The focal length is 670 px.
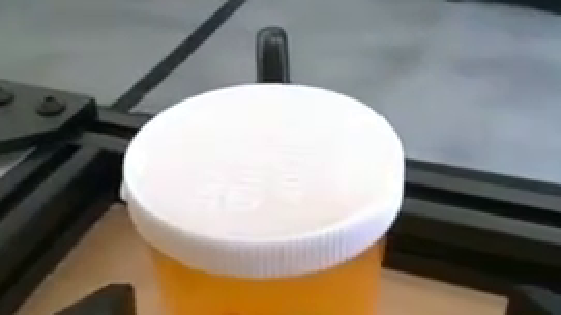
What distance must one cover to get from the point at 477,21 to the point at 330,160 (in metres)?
2.084

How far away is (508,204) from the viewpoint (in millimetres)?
179

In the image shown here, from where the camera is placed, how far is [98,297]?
100mm

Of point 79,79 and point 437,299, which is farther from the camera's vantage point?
point 79,79

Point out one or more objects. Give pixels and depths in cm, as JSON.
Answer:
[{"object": "orange medicine bottle", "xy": [263, 307], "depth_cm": 10.0}]

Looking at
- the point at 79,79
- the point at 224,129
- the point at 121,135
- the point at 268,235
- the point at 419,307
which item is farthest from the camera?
the point at 79,79

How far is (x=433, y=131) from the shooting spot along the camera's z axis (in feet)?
5.166

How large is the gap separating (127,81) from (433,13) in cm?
100.2

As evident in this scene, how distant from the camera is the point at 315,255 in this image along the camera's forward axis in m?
0.094

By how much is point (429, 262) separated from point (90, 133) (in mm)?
106

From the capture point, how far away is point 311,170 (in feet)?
0.342

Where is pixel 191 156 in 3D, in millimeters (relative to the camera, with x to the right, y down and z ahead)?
(-14, 0, 108)

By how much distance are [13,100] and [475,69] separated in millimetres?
1729

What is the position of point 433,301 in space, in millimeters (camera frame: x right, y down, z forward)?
(39, 37, 171)

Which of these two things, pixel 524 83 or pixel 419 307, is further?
pixel 524 83

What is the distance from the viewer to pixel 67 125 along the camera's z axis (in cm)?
20.0

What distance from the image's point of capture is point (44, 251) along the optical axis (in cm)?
17.6

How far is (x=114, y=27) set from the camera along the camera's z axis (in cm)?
196.7
